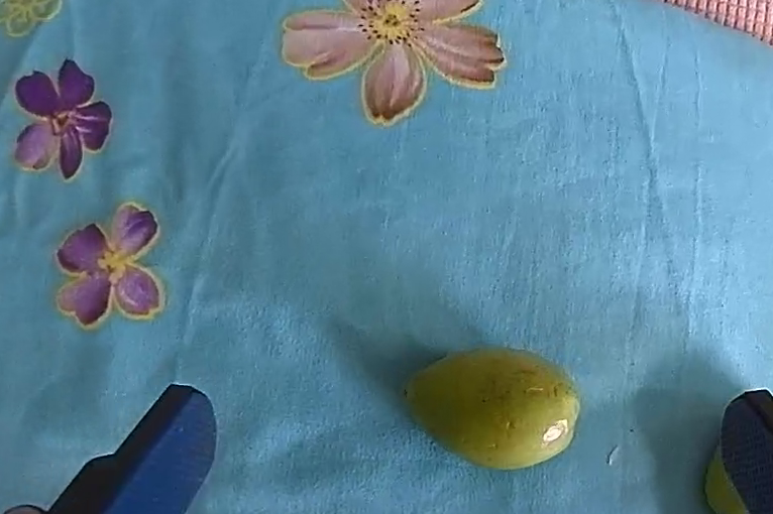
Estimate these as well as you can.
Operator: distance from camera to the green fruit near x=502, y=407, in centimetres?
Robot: 18 centimetres
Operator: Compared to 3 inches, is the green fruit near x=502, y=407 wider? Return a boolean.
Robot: false
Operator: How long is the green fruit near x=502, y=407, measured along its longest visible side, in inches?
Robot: 2 inches
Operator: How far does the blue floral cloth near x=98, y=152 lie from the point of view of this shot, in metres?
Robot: 0.20 metres
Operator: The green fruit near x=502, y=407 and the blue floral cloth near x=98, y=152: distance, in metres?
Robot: 0.17 metres
